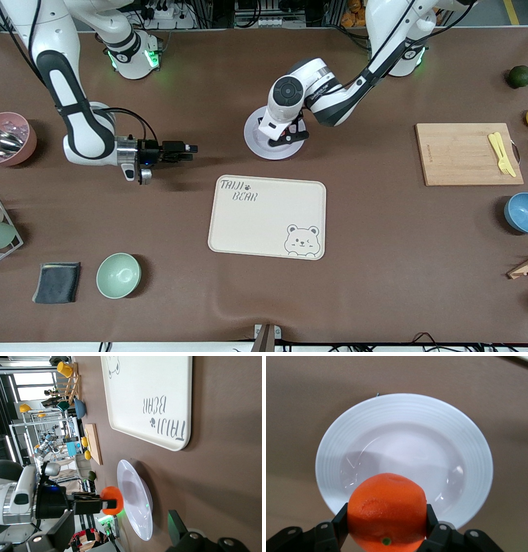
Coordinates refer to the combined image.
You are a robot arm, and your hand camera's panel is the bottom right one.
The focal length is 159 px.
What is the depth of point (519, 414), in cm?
18.7
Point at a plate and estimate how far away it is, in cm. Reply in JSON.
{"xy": [471, 462], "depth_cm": 18.7}
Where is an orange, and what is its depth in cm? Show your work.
Position in the image: (386, 513)
Endpoints: (347, 512), (426, 512)
Size in pixels = 426 - 347 = 79 px
Real size: about 6.3 cm
Distance from the camera = focal length * real size / size in pixels = 159 * 6.3 / 79 = 12.7 cm
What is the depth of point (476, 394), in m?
0.180
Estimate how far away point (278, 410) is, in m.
0.198
